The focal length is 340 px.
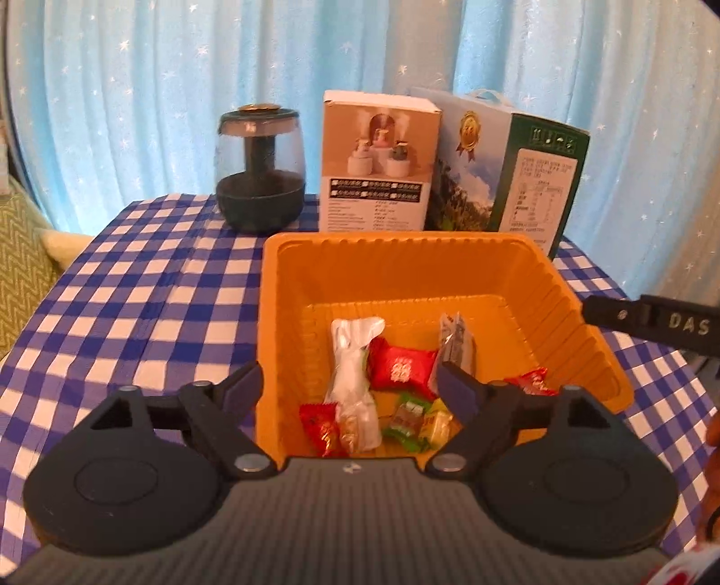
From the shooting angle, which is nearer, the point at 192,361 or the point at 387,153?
the point at 192,361

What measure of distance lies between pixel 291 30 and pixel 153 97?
1.238ft

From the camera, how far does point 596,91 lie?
494mm

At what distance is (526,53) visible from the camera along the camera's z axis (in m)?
0.451

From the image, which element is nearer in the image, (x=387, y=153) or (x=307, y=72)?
(x=387, y=153)

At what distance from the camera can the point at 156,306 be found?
0.308 meters

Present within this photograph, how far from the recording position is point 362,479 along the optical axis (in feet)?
0.183

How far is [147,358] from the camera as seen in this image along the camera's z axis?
10.03 inches

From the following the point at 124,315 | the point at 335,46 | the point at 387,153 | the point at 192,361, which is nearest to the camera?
the point at 192,361

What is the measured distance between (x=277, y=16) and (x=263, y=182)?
389 millimetres

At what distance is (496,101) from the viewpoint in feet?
1.160

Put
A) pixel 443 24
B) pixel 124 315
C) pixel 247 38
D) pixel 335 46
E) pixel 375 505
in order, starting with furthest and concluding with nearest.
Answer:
pixel 335 46 > pixel 247 38 > pixel 443 24 > pixel 124 315 > pixel 375 505

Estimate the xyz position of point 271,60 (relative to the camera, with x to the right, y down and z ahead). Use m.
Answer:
(-0.156, -0.439, 0.540)

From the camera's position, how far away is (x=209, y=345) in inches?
10.91

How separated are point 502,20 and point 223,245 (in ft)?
2.134

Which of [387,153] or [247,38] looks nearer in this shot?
[387,153]

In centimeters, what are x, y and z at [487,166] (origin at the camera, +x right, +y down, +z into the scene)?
(14.5, -12.6, 32.2)

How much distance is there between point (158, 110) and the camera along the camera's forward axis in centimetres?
63.1

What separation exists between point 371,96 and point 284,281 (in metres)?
0.257

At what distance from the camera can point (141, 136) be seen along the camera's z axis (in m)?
0.665

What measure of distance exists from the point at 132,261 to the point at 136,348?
166 millimetres

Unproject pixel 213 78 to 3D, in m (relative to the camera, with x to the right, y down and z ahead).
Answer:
(-0.295, -0.442, 0.577)

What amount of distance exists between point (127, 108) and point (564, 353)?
3.174 ft
